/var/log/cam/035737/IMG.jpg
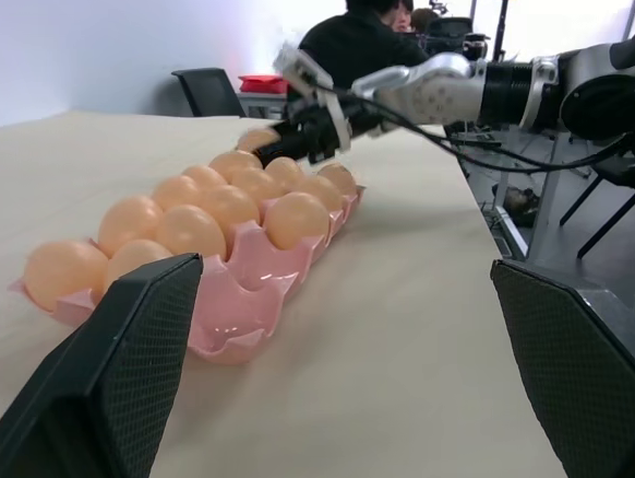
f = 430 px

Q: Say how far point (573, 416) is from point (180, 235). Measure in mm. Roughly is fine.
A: 201
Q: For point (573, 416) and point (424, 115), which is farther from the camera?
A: point (424, 115)
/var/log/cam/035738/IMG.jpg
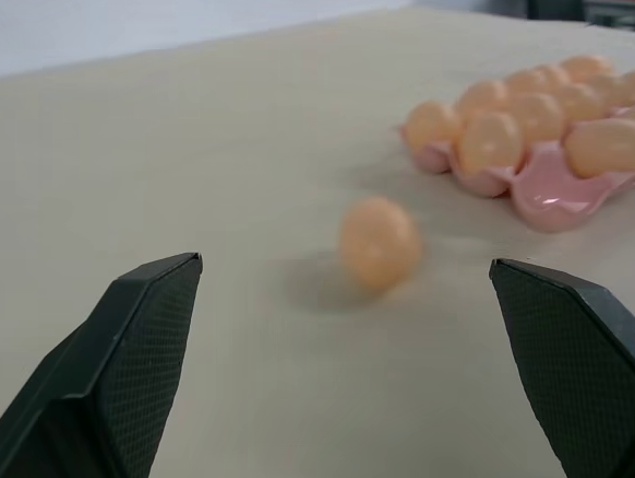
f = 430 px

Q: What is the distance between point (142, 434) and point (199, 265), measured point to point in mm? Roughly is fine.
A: 42
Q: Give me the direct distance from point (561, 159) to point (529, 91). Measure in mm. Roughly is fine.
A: 80
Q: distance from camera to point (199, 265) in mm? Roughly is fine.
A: 101
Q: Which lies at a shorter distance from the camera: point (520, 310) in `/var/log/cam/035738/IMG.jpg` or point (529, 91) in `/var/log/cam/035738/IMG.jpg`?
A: point (520, 310) in `/var/log/cam/035738/IMG.jpg`
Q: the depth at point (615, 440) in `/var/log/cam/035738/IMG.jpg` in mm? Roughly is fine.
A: 62
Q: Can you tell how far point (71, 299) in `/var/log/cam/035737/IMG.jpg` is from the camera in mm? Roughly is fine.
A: 206
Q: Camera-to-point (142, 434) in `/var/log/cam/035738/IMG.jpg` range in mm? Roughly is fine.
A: 68
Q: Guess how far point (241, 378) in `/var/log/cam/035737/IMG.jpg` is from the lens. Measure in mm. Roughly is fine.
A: 207
